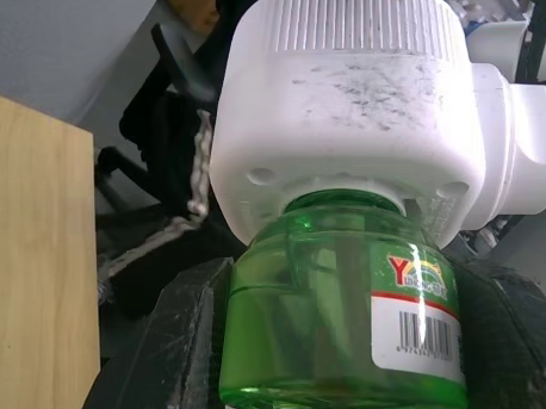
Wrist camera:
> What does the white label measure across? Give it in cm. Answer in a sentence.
The real-world width of the white label is close to 1.0 cm.
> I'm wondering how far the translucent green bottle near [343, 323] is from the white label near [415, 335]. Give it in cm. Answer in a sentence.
Measured point to point, the white label near [415, 335] and the translucent green bottle near [343, 323] are 1.1 cm apart.
